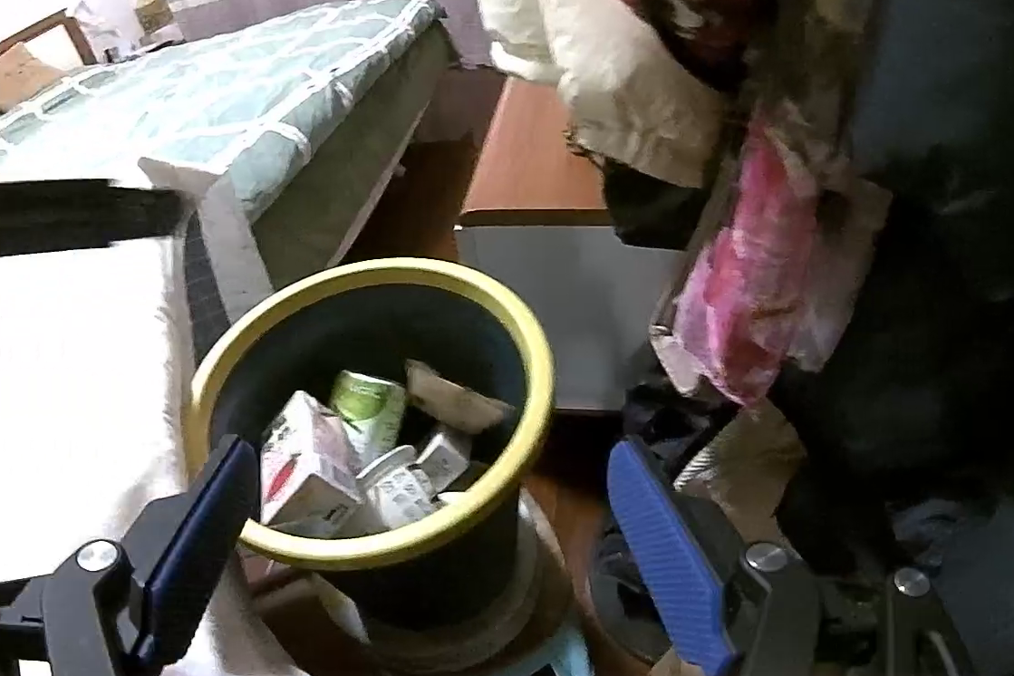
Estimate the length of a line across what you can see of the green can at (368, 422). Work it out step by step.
Actual span ≈ 5.2 cm
Opposite edges: (336, 414), (400, 431)
Span in pixels = √((400 − 336)² + (431 − 414)²) = 66 px
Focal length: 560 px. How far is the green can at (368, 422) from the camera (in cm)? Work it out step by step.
Depth = focal length × actual span ÷ span in pixels = 560 × 5.2 ÷ 66 = 44.1 cm
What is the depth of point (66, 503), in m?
0.24
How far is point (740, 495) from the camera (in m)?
0.37
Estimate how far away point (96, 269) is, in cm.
41.9
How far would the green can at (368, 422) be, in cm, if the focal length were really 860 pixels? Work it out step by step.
Depth = focal length × actual span ÷ span in pixels = 860 × 5.2 ÷ 66 = 67.8 cm
